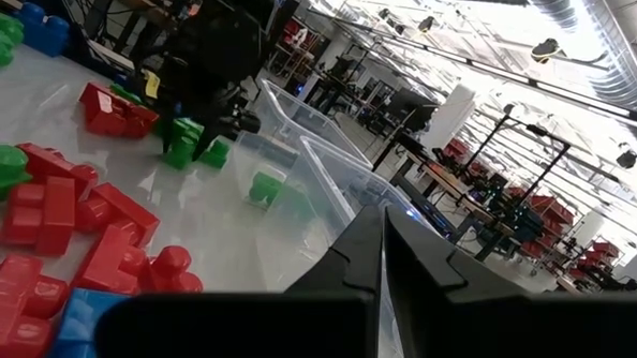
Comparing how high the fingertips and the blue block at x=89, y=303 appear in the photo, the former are higher.
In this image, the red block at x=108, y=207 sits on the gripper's left.
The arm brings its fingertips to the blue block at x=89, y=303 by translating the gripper 17.0 cm left, 10.3 cm down and 7.6 cm forward.
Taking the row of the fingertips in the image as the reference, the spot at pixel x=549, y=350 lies below it.
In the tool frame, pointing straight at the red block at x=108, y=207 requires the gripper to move down.
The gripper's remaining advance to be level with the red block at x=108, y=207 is 18.0 cm.
